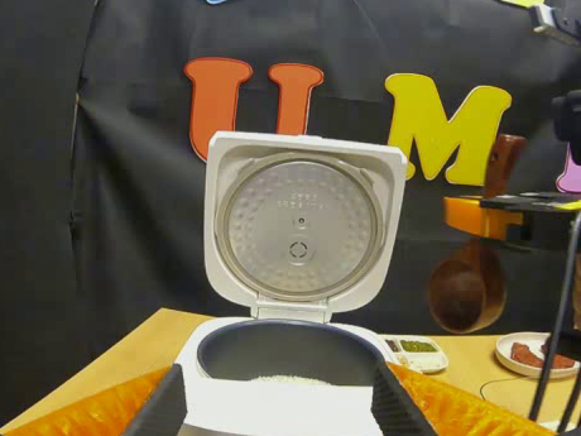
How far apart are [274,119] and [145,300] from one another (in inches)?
22.47

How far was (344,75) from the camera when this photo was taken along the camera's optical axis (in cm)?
85.3

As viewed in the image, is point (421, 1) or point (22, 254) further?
point (421, 1)

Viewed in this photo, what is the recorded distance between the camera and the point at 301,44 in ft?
2.75

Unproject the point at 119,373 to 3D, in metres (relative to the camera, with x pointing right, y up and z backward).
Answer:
(-0.237, -0.248, -0.490)

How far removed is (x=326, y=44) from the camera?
839 mm

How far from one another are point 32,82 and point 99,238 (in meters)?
0.43

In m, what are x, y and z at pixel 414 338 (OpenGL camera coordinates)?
(0.244, -0.271, -0.740)

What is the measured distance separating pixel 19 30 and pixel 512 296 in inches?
52.66

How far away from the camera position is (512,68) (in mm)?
832

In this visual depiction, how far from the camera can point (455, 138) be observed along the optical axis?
0.89 m

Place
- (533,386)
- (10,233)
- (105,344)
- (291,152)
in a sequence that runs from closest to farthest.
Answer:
(291,152) < (533,386) < (10,233) < (105,344)

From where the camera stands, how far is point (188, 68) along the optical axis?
844 mm

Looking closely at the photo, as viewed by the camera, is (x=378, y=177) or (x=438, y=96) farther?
(x=438, y=96)

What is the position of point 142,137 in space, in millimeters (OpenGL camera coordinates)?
(-338, 205, -856)

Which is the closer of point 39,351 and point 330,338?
point 330,338

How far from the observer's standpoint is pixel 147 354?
0.57 m

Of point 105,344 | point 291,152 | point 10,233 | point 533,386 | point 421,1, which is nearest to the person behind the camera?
point 291,152

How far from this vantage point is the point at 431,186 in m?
0.92

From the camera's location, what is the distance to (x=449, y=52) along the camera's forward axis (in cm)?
83.2

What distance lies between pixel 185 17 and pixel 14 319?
865mm

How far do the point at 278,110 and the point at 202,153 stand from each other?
0.663 ft

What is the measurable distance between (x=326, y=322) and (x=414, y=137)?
23.44 inches
